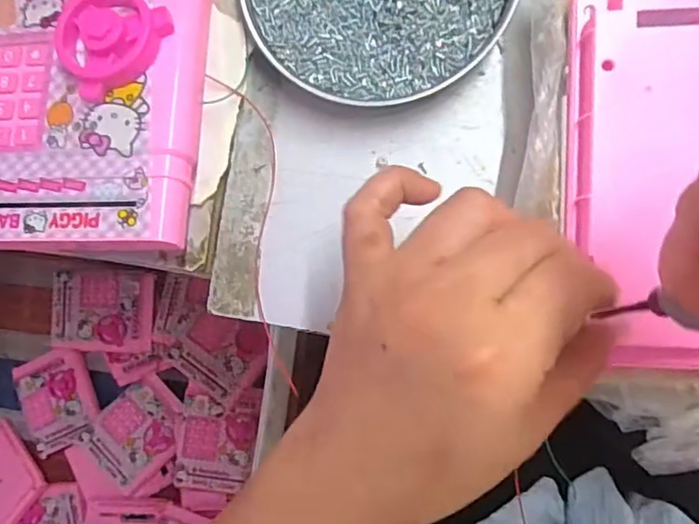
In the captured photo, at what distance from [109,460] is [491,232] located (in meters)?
0.882

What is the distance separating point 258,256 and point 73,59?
13.2cm

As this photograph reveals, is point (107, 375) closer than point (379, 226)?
No

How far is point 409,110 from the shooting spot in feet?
1.049

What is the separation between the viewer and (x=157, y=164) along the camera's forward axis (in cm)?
27.2

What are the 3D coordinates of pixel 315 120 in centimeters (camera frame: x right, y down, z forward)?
(-1.9, -7.6, 32.1)

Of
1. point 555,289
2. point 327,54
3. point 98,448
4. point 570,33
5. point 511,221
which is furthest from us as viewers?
point 98,448

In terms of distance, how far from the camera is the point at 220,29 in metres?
0.312

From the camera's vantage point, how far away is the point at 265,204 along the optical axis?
1.058 ft

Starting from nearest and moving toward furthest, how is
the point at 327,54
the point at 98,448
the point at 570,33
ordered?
the point at 570,33 → the point at 327,54 → the point at 98,448

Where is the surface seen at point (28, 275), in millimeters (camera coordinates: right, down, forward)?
(-561, 24, 996)

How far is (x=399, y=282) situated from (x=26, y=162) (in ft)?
0.655

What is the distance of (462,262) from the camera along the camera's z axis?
200 millimetres

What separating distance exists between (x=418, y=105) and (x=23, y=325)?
0.947m

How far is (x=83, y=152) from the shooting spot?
0.905 ft

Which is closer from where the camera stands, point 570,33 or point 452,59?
point 570,33

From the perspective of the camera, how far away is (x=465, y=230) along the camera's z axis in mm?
209

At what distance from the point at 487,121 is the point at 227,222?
5.77 inches

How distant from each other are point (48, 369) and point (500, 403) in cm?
97.9

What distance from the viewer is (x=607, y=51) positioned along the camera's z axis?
0.259 m

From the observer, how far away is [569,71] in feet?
0.895

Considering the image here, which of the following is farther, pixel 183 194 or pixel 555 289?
pixel 183 194

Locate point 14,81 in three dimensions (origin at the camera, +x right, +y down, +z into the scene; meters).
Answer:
(-0.170, -0.092, 0.291)
